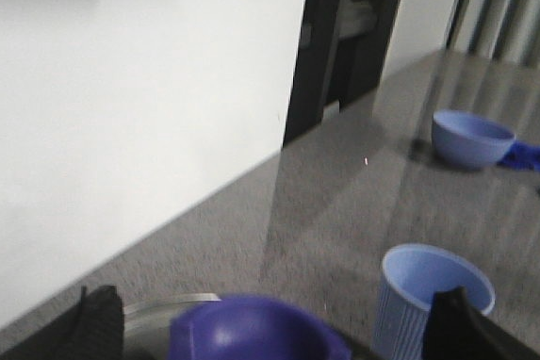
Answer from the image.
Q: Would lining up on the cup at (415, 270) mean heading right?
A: yes
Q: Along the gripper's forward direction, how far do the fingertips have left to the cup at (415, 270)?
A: roughly 23.8 cm
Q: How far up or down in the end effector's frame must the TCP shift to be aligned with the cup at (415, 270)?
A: down by 12.5 cm
